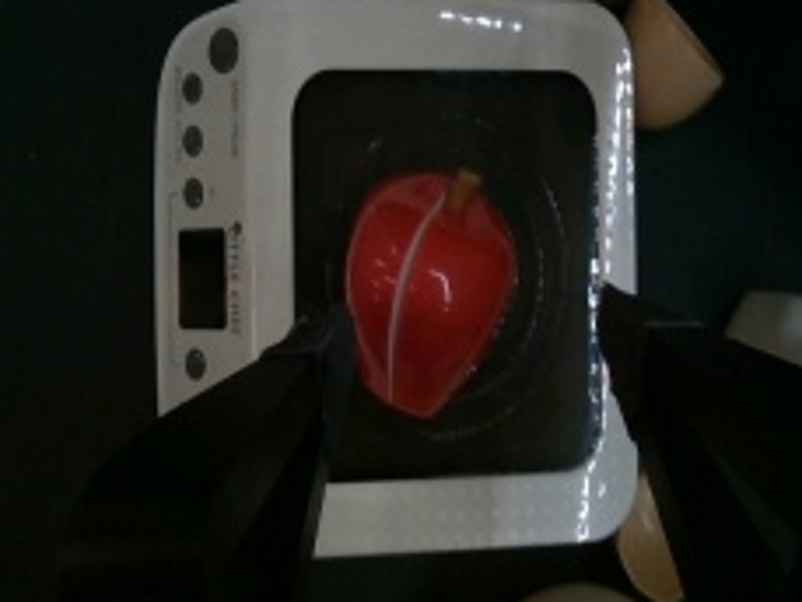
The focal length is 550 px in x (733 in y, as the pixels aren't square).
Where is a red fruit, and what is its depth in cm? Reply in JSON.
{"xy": [429, 285], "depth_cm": 16.7}
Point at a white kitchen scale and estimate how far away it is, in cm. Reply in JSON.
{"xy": [246, 232], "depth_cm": 19.2}
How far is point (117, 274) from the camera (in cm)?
22.0
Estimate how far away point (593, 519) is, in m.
0.20
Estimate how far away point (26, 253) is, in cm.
21.7
